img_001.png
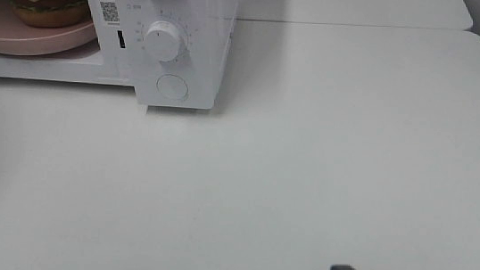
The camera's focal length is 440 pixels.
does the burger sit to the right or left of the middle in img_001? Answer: Left.
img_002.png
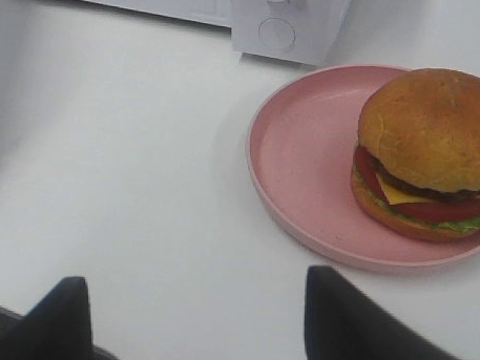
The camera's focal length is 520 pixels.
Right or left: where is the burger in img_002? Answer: Right.
